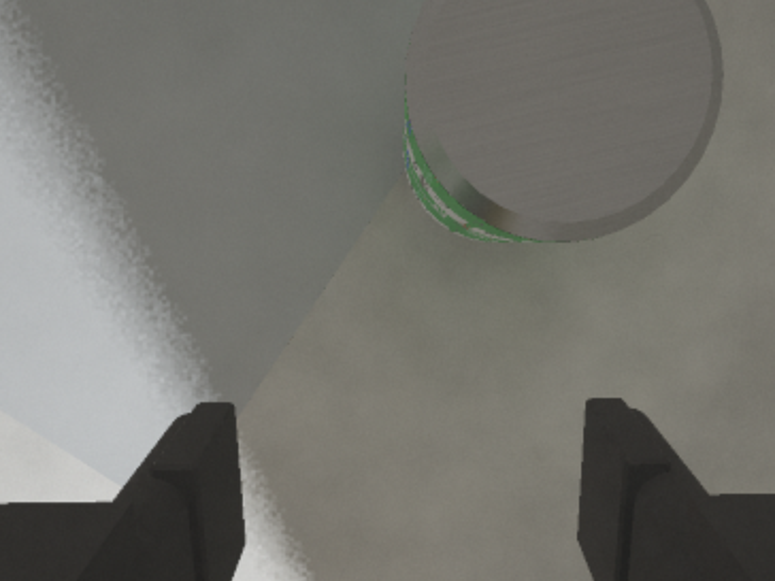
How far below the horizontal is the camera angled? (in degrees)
86°.

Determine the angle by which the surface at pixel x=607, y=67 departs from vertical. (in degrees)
90°.

